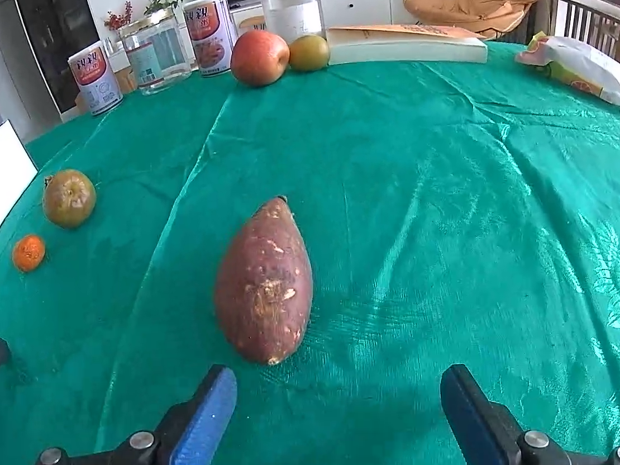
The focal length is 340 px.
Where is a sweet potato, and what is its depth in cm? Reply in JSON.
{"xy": [266, 287], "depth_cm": 12.0}
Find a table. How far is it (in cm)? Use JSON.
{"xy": [443, 186], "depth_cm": 19.6}
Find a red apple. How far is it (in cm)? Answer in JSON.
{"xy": [260, 58], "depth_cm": 29.8}
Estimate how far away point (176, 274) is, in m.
0.176
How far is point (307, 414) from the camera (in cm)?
12.4
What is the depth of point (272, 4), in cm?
34.4
